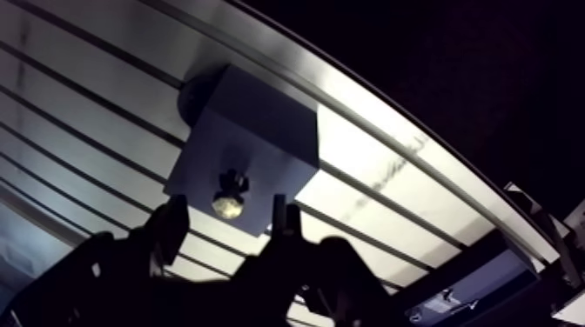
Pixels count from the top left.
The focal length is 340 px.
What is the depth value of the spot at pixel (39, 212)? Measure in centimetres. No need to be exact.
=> I'd estimate 35cm.
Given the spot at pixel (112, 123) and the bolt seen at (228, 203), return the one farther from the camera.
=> I'd go with the spot at pixel (112, 123).
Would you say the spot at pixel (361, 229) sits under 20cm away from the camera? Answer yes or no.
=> No
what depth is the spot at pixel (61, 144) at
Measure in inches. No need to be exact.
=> 11in or so.
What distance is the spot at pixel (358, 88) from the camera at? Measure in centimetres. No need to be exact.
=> The depth is 23cm.
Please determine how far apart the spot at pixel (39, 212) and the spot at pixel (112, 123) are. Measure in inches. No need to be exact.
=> About 9in, straight-line.
